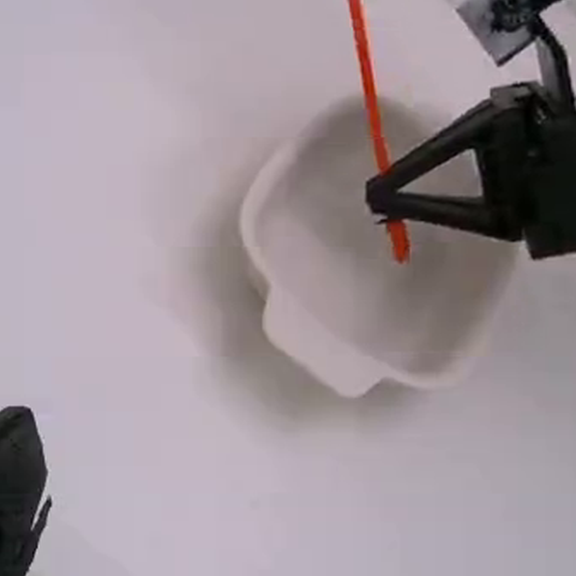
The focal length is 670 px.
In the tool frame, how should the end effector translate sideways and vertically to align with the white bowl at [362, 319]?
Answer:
0.3 centimeters left and 14.7 centimeters down.
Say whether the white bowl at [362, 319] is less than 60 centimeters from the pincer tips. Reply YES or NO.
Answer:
YES.
